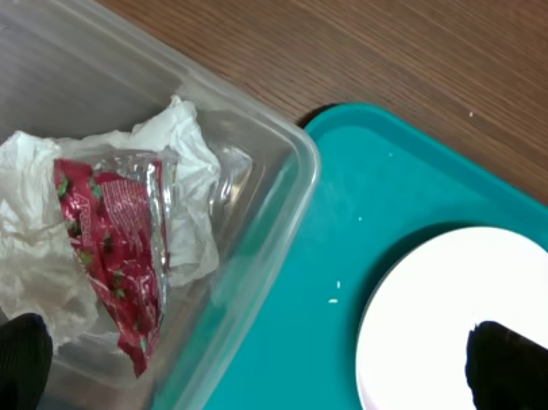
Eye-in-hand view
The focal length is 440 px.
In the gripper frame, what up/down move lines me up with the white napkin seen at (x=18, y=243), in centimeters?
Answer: The TCP, moving up or down in the end effector's frame to center on the white napkin seen at (x=18, y=243), needs to go 6.7 centimeters down.
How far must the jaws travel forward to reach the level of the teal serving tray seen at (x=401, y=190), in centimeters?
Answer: 22.3 centimeters forward.
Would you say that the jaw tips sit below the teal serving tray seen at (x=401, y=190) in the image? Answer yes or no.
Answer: Yes.
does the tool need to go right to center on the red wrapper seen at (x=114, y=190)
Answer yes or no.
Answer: No.
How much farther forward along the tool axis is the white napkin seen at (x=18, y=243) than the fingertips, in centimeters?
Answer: Estimated 13.5 centimeters.
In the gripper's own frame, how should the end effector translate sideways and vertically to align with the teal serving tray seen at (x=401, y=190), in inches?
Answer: Move the gripper 4.2 inches right and 3.0 inches down.
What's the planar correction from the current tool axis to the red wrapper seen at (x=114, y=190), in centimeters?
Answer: To center the red wrapper seen at (x=114, y=190) on the tool axis, the gripper moves 7.9 centimeters left and 3.5 centimeters down.
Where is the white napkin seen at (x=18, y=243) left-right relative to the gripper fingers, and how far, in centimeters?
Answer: 13.7 centimeters left or so.
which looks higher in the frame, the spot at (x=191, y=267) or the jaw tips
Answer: In the frame, the spot at (x=191, y=267) appears higher than the jaw tips.
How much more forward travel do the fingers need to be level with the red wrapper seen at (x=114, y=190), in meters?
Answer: Roughly 0.140 meters.
